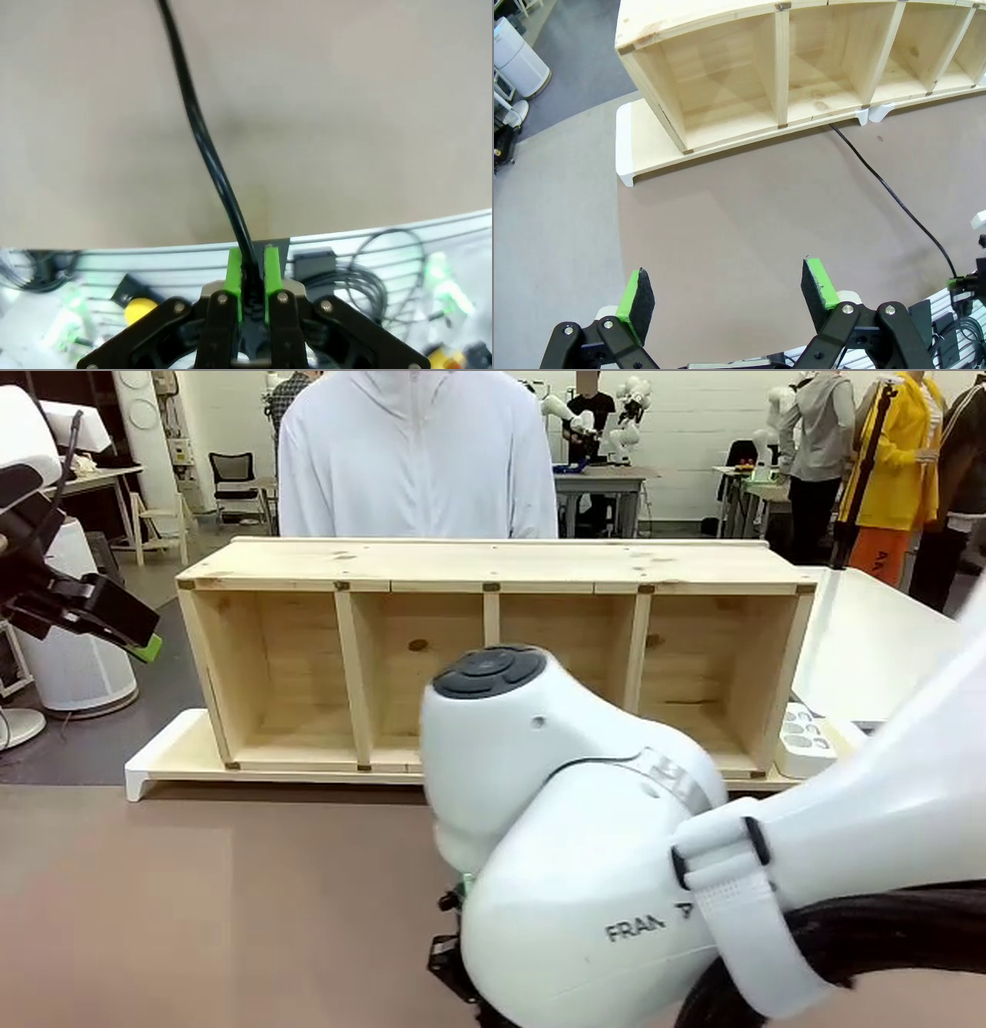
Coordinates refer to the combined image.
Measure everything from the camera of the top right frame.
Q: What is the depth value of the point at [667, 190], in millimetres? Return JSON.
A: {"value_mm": 579}
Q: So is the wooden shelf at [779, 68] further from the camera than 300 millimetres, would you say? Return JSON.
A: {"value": true}
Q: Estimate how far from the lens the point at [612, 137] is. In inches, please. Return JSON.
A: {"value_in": 40.6}
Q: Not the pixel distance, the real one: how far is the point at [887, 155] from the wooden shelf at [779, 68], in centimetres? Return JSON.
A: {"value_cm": 32.3}
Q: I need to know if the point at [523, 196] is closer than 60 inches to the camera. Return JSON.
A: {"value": true}
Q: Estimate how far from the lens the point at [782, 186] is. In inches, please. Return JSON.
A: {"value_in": 21.7}
